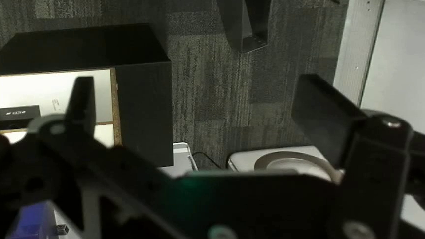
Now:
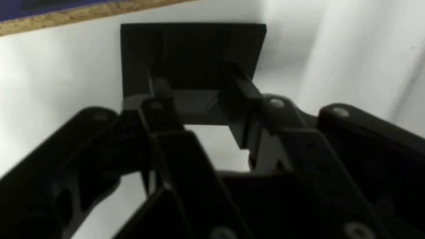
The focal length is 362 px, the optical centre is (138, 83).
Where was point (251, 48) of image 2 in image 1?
out of view
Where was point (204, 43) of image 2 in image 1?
out of view
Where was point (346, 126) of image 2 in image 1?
on the gripper
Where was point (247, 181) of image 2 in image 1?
on the gripper
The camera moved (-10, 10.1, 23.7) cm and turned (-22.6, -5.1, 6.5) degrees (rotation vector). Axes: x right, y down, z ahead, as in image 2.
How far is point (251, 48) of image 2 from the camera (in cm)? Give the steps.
Match in image 1: out of view, so can't triangulate
Estimated depth ≈ 17.8 cm
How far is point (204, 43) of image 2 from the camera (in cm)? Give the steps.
Match in image 1: out of view, so can't triangulate
Estimated depth ≈ 17.6 cm
